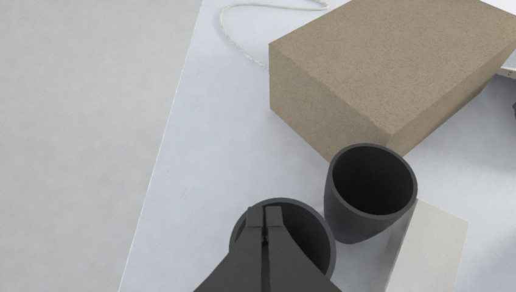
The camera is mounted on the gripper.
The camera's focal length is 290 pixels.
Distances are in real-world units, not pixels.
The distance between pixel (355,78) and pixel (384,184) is 3 inches.
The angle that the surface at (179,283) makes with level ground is 0°.
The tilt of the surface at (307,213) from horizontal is 88°.
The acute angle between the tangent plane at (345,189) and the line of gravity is 9°.
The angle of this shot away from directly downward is 35°.
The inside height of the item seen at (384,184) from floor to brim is 3 inches.
